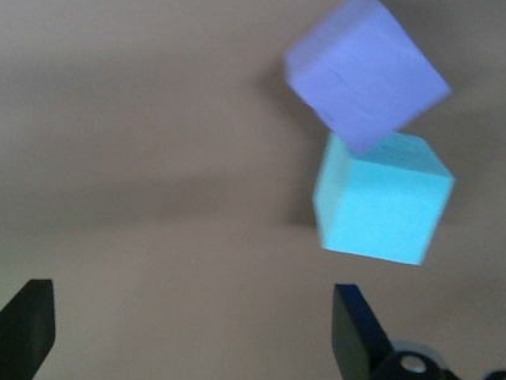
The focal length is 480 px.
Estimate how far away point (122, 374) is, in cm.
42.0
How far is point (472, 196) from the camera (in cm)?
32.7
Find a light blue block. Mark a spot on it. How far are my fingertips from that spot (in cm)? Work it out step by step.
Where the fingertips would meet: at (194, 307), depth ~ 16.4 cm
Light blue block: at (381, 197), depth ~ 26.5 cm
Ahead = object depth - fingertip depth = 26.5 - 16.4 = 10.1 cm
Right of the fingertips ~ 9.9 cm
Down from the fingertips ~ -2.4 cm
Straight-line distance = sqrt(ahead**2 + right**2 + down**2) = sqrt(10.1**2 + 9.9**2 + (-2.4)**2) = 14.3 cm
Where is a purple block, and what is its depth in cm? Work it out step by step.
Location: (357, 69)
Opposite edges: (316, 113), (409, 37)
Size in pixels = sqrt((409 - 316)**2 + (113 - 37)**2) = 120 px
Real size ~ 5.8 cm
Distance = focal length * real size / size in pixels = 480 * 5.8 / 120 = 23.2 cm
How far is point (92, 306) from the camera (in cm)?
39.1
